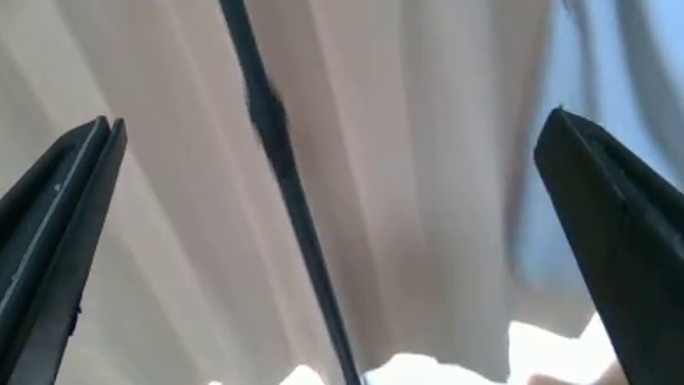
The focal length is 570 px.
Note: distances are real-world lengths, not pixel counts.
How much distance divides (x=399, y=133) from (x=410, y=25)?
6.99 inches

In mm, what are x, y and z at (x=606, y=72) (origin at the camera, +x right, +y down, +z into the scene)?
(300, -139, 681)

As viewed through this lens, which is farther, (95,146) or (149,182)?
(149,182)

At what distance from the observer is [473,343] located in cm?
107.5

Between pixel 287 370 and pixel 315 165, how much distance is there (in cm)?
54.6

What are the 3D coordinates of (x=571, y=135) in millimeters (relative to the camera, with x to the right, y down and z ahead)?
(60, -16, 159)

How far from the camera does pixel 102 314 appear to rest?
97.9 cm

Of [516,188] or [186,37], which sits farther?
[516,188]

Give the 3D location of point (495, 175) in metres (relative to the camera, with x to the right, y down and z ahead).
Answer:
(0.200, -0.024, 0.783)

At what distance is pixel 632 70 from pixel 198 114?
52.0 cm

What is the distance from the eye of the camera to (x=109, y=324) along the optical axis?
996 millimetres

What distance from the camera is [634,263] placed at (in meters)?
0.13

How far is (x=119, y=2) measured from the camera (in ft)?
2.01

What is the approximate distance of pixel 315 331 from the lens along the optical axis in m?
1.07

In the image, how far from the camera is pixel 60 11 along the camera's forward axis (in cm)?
58.7

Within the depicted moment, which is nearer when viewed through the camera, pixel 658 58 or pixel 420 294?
pixel 658 58

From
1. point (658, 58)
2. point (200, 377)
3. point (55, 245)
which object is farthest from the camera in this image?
point (200, 377)

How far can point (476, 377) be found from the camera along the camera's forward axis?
1153 mm

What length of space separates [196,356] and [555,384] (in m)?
0.69

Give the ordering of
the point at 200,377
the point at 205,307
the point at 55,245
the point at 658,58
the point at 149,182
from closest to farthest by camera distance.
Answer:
the point at 55,245 → the point at 658,58 → the point at 149,182 → the point at 205,307 → the point at 200,377

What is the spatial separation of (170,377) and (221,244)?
40.9 centimetres

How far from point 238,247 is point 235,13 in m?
0.53

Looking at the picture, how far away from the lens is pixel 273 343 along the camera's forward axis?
3.636ft
